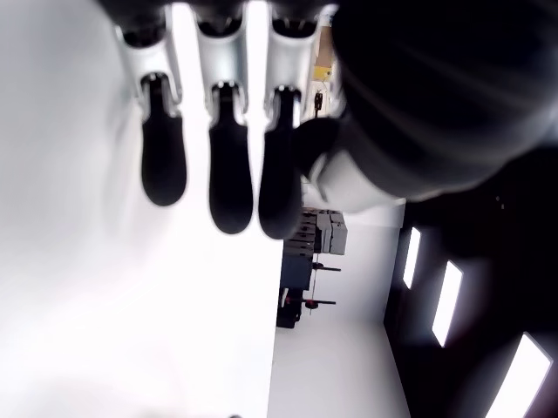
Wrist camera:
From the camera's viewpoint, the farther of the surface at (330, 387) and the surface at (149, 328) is the surface at (330, 387).
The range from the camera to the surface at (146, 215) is 0.129 m.
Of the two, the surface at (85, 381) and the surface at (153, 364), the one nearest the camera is the surface at (85, 381).
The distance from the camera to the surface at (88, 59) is 0.079 m.
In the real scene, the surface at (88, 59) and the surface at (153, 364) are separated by 0.129 m, point to point.
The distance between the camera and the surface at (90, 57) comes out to 0.079 m.
